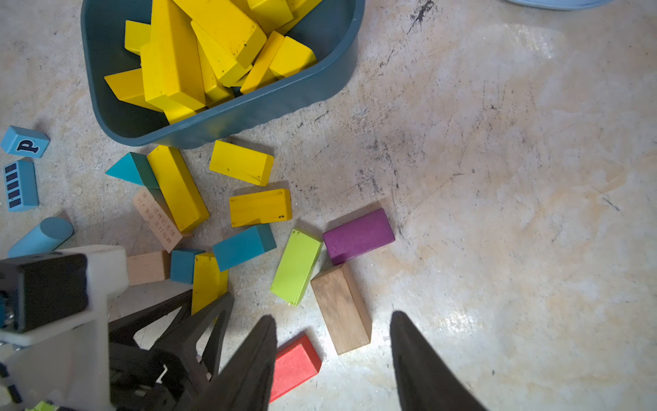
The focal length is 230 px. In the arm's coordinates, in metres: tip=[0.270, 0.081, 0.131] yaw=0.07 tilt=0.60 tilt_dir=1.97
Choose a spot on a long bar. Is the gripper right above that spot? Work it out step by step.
Long bar: pixel (178, 188)
Going straight down, the gripper lands at: (360, 274)
Error right in the image ≈ -0.188 m
Error up in the image ≈ 0.077 m
Image right, in the arm's axes = (cos(yaw), sin(yaw)) = (cos(0.07), sin(0.07)) = (0.998, 0.070)
Image up, in the arm's axes = (-sin(yaw), cos(yaw)) = (-0.070, 0.998)
Move = error right · image right + error up · image up = -0.188 · (0.998, 0.070) + 0.077 · (-0.070, 0.998) = (-0.193, 0.064) m
New position = tip + move = (0.270, 0.081) + (-0.193, 0.064) = (0.077, 0.145) m
Length of the move = √((-0.193)² + 0.064²) = 0.203 m
Lined up (within 0.02 m)? 0.203 ≥ 0.02, so no
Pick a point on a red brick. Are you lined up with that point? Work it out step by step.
Red brick: pixel (295, 366)
Going straight down, the gripper lands at: (360, 274)
Error right in the image ≈ -0.059 m
Error up in the image ≈ -0.077 m
Image right, in the arm's axes = (cos(yaw), sin(yaw)) = (cos(0.07), sin(0.07)) = (0.998, 0.070)
Image up, in the arm's axes = (-sin(yaw), cos(yaw)) = (-0.070, 0.998)
Move = error right · image right + error up · image up = -0.059 · (0.998, 0.070) + (-0.077) · (-0.070, 0.998) = (-0.053, -0.081) m
New position = tip + move = (0.270, 0.081) + (-0.053, -0.081) = (0.217, 0.000) m
Length of the move = √((-0.053)² + (-0.081)²) = 0.097 m
Lined up (within 0.02 m)? 0.097 ≥ 0.02, so no
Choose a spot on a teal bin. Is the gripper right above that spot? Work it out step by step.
Teal bin: pixel (248, 114)
Going straight down, the gripper lands at: (360, 274)
Error right in the image ≈ -0.090 m
Error up in the image ≈ 0.131 m
Image right, in the arm's axes = (cos(yaw), sin(yaw)) = (cos(0.07), sin(0.07)) = (0.998, 0.070)
Image up, in the arm's axes = (-sin(yaw), cos(yaw)) = (-0.070, 0.998)
Move = error right · image right + error up · image up = -0.090 · (0.998, 0.070) + 0.131 · (-0.070, 0.998) = (-0.099, 0.124) m
New position = tip + move = (0.270, 0.081) + (-0.099, 0.124) = (0.171, 0.205) m
Length of the move = √((-0.099)² + 0.124²) = 0.159 m
Lined up (within 0.02 m)? 0.159 ≥ 0.02, so no
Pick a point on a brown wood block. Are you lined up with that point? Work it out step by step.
Brown wood block: pixel (341, 305)
Going straight down, the gripper lands at: (360, 274)
Error right in the image ≈ -0.012 m
Error up in the image ≈ -0.018 m
Image right, in the arm's axes = (cos(yaw), sin(yaw)) = (cos(0.07), sin(0.07)) = (0.998, 0.070)
Image up, in the arm's axes = (-sin(yaw), cos(yaw)) = (-0.070, 0.998)
Move = error right · image right + error up · image up = -0.012 · (0.998, 0.070) + (-0.018) · (-0.070, 0.998) = (-0.011, -0.019) m
New position = tip + move = (0.270, 0.081) + (-0.011, -0.019) = (0.259, 0.062) m
Length of the move = √((-0.011)² + (-0.019)²) = 0.022 m
Lined up (within 0.02 m)? 0.022 ≥ 0.02, so no
